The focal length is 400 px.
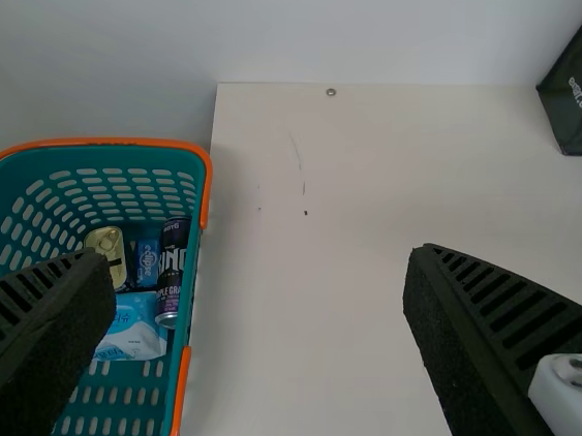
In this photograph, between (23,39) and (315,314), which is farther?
(23,39)

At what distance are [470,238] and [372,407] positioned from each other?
0.233m

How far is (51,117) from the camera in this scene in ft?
2.174

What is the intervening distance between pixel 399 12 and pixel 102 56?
1.329 feet

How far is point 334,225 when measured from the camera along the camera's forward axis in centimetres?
49.6

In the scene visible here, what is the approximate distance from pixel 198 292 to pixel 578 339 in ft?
1.365

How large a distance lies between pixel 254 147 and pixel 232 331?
0.249 metres

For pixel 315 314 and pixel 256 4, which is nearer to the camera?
pixel 315 314

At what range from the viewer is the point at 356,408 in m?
0.399

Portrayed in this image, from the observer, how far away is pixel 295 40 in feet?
1.786

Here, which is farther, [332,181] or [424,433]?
[332,181]

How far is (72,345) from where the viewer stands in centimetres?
9.3

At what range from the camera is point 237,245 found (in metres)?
0.483

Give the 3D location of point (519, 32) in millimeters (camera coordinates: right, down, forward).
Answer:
(302, -245, 532)

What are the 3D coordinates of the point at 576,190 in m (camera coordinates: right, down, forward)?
(0.372, -0.036, 0.523)

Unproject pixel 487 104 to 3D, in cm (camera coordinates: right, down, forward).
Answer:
(28.8, -16.6, 59.2)

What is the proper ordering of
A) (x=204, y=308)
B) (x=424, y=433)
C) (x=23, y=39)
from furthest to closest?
(x=23, y=39) → (x=204, y=308) → (x=424, y=433)

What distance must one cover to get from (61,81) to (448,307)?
673 mm

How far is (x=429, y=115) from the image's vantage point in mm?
581

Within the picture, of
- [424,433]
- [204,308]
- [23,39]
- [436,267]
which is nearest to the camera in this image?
[436,267]

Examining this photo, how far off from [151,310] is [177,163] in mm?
203

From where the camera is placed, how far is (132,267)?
0.597 meters

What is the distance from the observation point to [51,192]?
54.2cm
